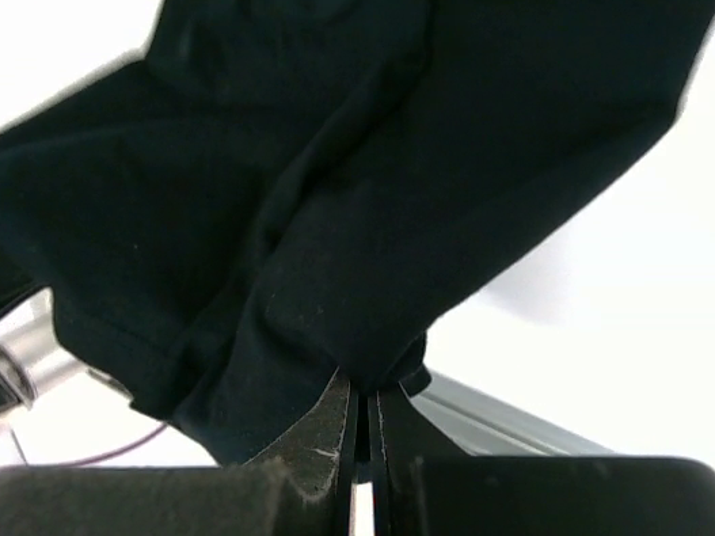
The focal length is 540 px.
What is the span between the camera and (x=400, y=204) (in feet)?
0.526

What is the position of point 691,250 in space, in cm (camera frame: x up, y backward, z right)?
(0.7, -20.5, 13.1)

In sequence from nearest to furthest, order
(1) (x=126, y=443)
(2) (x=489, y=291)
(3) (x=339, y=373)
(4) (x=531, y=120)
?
(3) (x=339, y=373) < (4) (x=531, y=120) < (2) (x=489, y=291) < (1) (x=126, y=443)

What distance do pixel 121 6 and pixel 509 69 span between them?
0.261 metres

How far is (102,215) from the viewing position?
188mm

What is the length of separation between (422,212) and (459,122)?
1.27 inches

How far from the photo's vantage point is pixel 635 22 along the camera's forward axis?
0.158 metres

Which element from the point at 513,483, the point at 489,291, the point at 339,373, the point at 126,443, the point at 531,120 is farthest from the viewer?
the point at 126,443

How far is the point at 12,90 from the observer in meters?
0.430

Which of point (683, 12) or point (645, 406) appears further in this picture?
point (645, 406)

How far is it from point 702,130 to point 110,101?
0.216 metres

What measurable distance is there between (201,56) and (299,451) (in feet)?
0.541

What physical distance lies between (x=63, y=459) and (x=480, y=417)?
74.1cm

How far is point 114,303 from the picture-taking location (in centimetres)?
18.5

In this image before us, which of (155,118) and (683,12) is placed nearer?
(683,12)

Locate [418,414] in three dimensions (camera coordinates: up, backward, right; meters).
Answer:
(-0.028, -0.102, 0.012)

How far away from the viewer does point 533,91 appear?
165mm

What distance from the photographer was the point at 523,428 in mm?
289

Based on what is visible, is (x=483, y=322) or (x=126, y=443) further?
(x=126, y=443)

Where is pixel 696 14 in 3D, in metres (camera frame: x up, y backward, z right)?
(0.076, -0.159, 0.102)

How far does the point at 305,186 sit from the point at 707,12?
135 mm

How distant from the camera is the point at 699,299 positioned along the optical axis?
0.211m

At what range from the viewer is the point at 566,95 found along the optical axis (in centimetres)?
16.4
